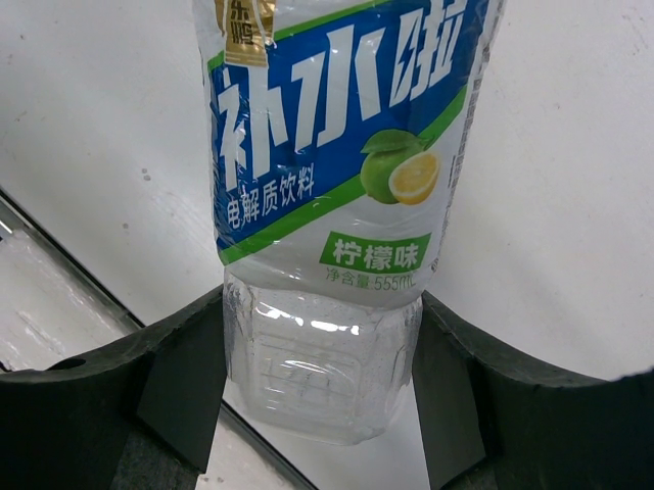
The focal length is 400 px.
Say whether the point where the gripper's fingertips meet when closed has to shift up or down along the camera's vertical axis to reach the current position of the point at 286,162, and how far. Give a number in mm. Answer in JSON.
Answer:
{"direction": "up", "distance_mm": 35}

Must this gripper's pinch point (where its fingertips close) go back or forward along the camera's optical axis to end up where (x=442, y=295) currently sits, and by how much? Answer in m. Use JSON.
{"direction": "forward", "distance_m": 0.134}

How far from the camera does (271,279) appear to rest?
0.323ft

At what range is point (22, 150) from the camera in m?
0.274

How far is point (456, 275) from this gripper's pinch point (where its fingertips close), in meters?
0.159

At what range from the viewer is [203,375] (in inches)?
4.40

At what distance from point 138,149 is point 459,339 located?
257mm

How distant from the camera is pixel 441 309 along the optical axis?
0.115m

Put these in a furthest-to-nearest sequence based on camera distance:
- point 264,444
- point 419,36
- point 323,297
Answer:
point 264,444, point 323,297, point 419,36

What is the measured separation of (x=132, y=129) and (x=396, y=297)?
245 mm

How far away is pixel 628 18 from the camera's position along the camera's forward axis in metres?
0.246

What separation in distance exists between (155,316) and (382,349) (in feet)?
0.757

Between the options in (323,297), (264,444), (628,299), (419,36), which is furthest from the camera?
(264,444)

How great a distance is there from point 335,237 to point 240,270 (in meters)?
0.027

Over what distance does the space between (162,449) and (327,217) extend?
0.203ft

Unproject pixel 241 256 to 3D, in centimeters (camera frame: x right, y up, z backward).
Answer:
(-2.2, -0.3, -9.4)

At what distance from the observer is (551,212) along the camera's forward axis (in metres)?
0.270

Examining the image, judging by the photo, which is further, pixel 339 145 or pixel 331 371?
pixel 331 371

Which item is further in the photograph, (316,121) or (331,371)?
(331,371)

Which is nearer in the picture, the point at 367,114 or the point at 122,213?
the point at 367,114

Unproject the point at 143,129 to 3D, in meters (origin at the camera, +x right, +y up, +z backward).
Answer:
(-0.130, 0.076, -0.269)

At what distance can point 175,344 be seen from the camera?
0.304ft

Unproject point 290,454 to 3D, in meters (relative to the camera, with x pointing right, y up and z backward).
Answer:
(-0.035, -0.167, -0.312)

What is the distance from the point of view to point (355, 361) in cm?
11.9

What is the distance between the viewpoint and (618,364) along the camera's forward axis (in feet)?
0.946

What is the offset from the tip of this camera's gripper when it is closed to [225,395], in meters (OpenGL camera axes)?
(-0.079, -0.098, -0.155)

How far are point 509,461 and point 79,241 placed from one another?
0.309 m
